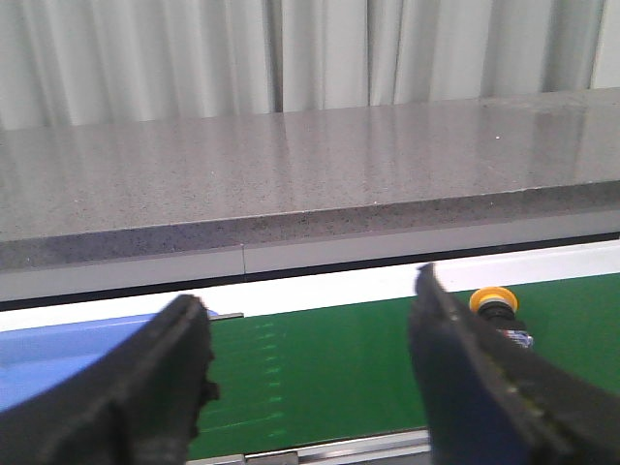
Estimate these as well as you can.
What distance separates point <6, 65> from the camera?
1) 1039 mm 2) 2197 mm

1

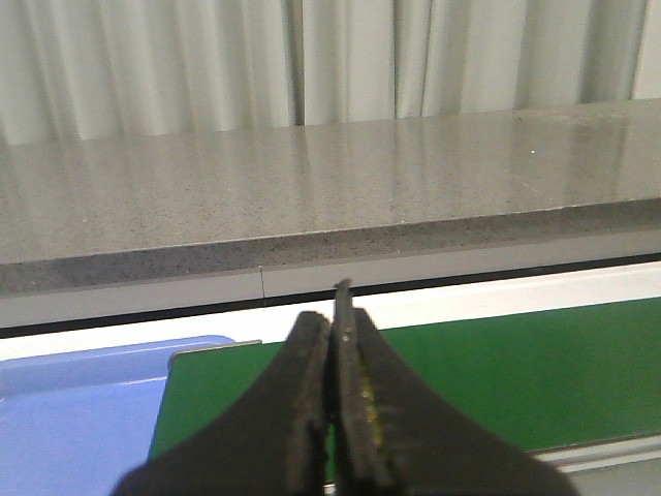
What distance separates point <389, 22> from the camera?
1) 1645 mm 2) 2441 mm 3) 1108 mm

3

